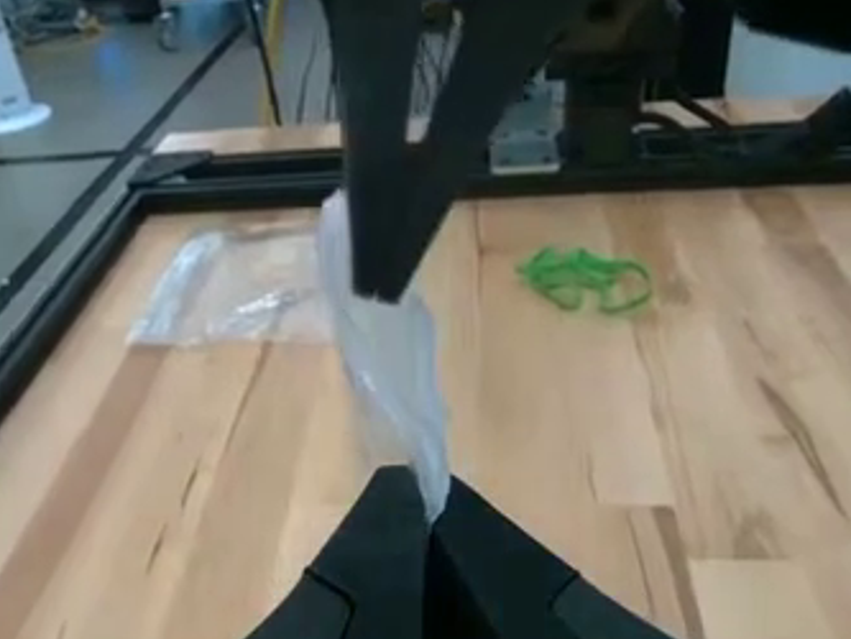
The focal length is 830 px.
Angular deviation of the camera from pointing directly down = 56 deg
